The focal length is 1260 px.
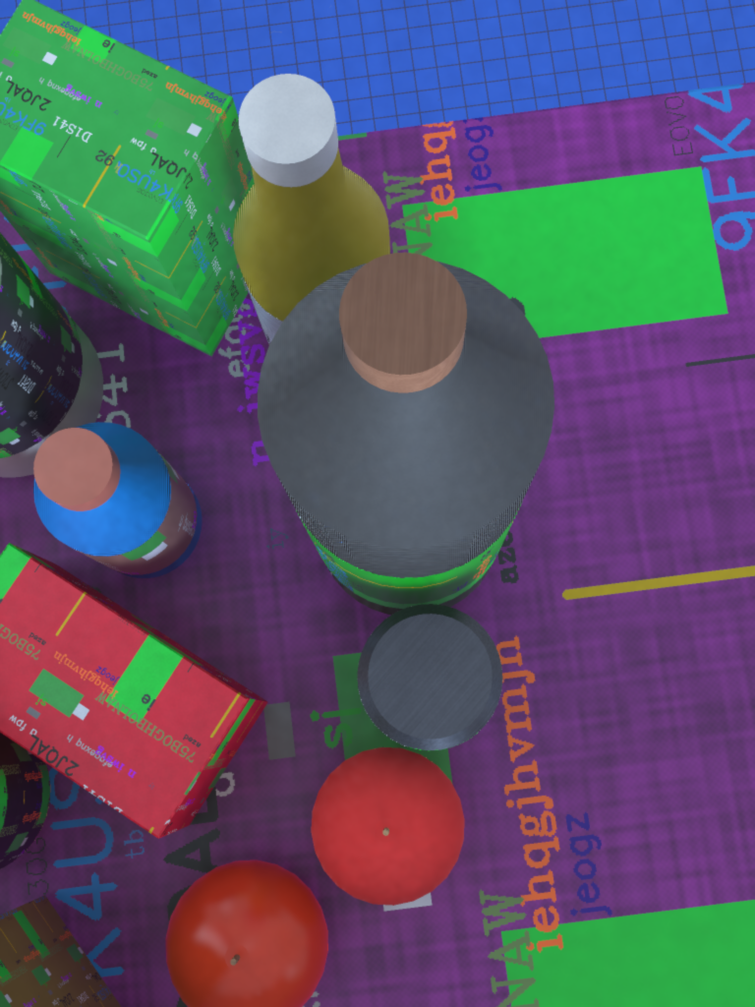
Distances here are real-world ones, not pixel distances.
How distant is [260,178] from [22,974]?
318 mm

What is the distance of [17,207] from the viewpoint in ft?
1.735

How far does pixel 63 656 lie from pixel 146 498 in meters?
0.078

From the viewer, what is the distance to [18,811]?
53.3cm

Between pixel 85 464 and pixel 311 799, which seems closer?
pixel 85 464

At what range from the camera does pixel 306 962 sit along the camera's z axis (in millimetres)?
517

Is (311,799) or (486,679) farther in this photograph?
(311,799)

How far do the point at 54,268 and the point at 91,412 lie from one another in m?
0.074

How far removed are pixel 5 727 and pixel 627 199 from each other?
1.263 feet

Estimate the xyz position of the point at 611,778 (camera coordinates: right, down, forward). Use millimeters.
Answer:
(108, 126, 577)

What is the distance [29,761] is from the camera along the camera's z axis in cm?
55.8

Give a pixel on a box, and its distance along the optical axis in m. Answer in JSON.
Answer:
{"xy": [122, 174], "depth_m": 0.474}

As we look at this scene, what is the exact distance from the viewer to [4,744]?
0.538 m

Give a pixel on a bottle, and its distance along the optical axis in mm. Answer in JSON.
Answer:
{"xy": [406, 425], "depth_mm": 323}

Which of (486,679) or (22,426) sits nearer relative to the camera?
(486,679)

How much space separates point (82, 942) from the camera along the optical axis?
0.571 meters

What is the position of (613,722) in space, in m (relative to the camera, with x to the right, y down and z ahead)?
(0.109, 0.101, 0.582)

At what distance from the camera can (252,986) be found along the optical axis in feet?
1.663

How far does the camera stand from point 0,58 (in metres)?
0.484
